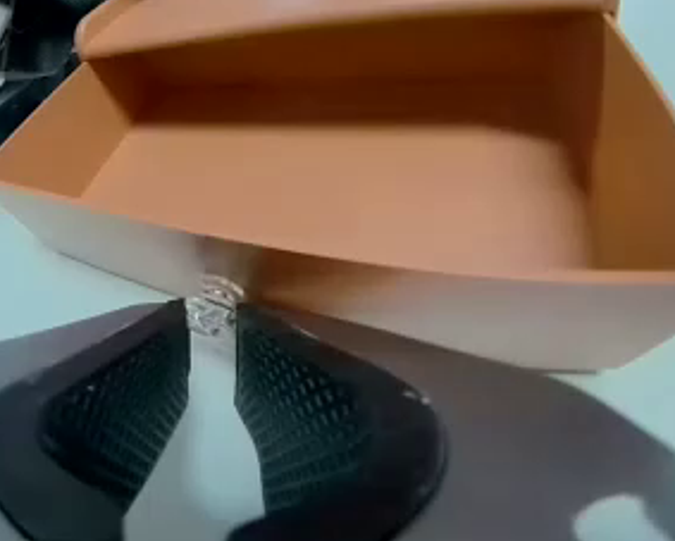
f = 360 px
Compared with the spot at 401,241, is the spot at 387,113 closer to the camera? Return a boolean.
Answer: false
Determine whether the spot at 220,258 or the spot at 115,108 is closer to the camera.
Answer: the spot at 220,258
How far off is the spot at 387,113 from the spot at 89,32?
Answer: 163mm
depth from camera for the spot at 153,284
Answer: 142mm
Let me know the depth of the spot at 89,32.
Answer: 129mm
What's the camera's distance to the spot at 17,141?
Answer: 120mm
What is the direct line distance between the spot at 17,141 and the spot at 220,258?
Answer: 127mm
